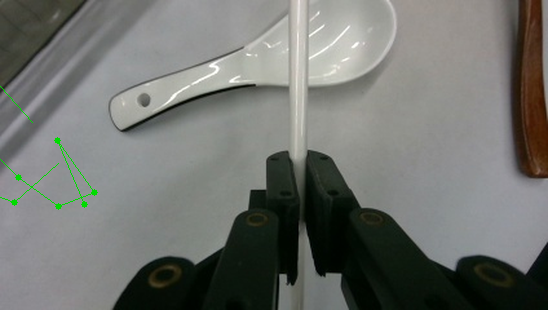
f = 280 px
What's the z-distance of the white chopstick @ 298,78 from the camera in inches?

around 3.3 inches

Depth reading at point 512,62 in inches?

around 5.9 inches

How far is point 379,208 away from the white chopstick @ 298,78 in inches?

around 3.4 inches

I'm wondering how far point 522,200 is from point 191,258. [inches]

around 6.6 inches

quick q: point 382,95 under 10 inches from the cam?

yes

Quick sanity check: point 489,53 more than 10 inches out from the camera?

no

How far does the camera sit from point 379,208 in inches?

around 5.4 inches

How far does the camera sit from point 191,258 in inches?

around 5.1 inches

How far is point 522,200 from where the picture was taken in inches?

around 5.6 inches

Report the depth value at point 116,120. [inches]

around 5.1 inches

